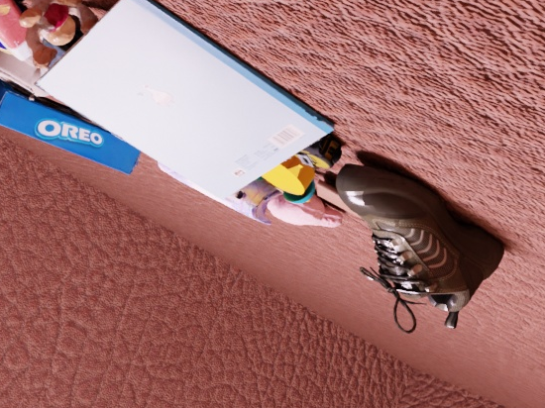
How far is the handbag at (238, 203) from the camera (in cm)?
123.8
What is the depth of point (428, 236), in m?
0.939
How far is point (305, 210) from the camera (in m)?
1.276
